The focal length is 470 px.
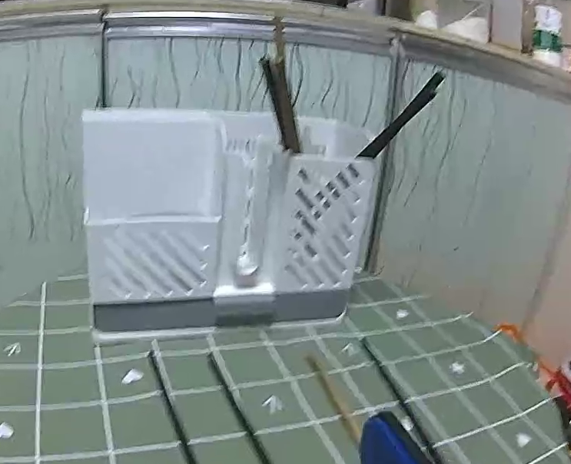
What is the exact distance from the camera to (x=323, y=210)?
398 mm

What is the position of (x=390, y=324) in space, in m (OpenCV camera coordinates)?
(0.110, 0.091, 0.476)

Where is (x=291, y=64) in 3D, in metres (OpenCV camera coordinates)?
(0.019, -0.255, 0.694)

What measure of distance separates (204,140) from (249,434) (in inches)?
8.60

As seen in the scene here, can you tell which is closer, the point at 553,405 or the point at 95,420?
the point at 95,420

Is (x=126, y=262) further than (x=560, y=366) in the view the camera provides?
No

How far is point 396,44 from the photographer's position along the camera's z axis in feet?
2.301

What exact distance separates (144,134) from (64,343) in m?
0.187

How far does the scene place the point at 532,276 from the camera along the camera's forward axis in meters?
0.917

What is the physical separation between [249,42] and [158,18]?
13.8cm

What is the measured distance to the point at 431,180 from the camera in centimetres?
78.6

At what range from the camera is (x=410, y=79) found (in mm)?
718

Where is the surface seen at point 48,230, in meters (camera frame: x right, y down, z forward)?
(-0.390, -0.008, 0.714)

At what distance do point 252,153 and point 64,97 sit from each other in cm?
43.7

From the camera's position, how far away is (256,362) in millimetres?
376

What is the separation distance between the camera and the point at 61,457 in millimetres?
246

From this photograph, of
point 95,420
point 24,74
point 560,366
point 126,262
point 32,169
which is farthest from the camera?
point 560,366

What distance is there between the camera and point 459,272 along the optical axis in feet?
2.852

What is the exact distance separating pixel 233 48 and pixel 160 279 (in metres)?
0.439

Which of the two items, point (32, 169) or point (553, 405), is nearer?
point (553, 405)

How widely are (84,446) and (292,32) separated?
622 millimetres

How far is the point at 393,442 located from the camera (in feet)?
0.320

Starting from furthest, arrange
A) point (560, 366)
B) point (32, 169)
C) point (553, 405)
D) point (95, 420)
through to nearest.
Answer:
point (560, 366) > point (32, 169) > point (553, 405) > point (95, 420)
